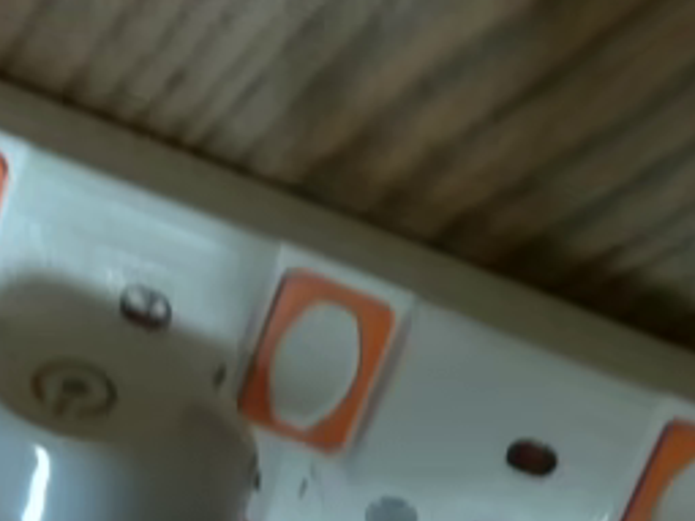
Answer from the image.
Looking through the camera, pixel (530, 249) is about 0.13 metres away.
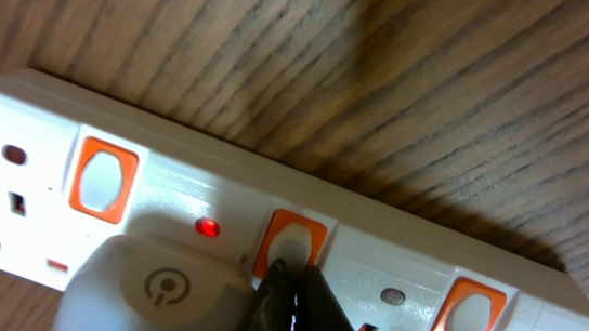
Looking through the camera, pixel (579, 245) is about 0.11 metres away.
